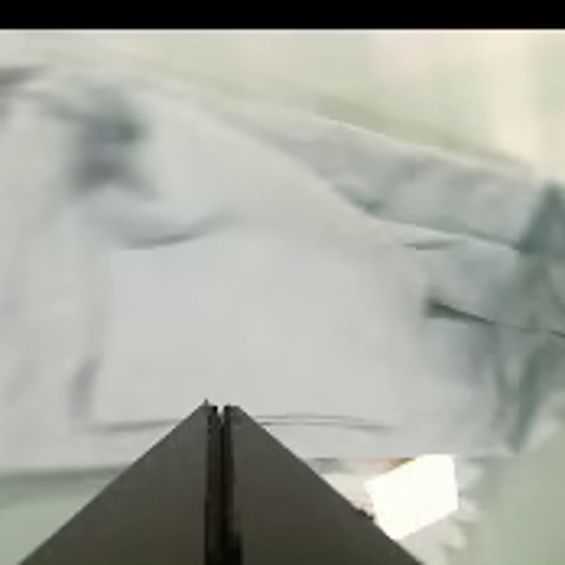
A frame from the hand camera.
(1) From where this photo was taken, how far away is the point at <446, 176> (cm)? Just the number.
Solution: 42.6
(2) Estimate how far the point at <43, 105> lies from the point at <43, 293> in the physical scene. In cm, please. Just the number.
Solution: 7.4
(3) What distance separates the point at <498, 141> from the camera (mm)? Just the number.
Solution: 446
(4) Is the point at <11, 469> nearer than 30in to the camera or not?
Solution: Yes.
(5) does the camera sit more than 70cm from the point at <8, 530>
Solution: No.
